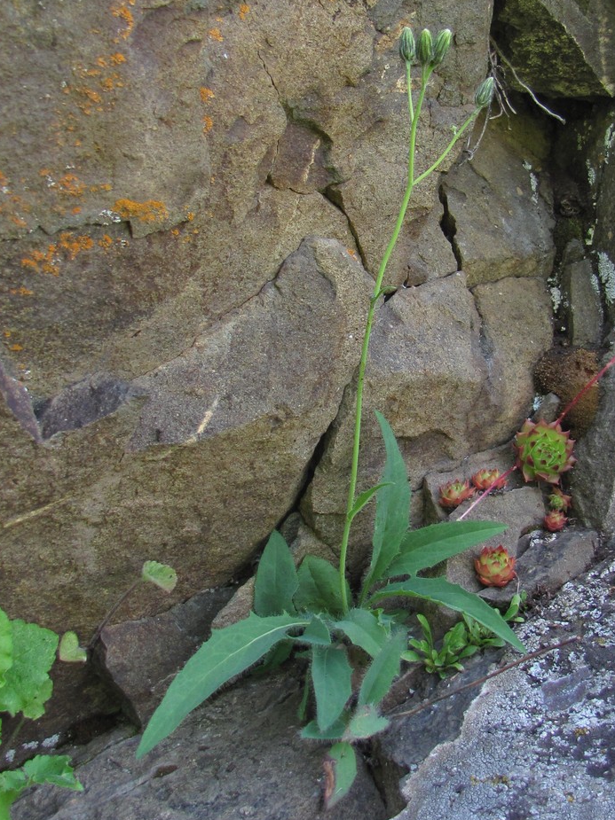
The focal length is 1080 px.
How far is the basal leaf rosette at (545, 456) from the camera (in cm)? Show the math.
Edges: (553, 422), (553, 484)
Real size ≈ 3.1 cm
Size in pixels = 484 - 422 = 62 px
Distance = focal length × real size / size in pixels = 1080 × 3.1 / 62 = 54.0 cm
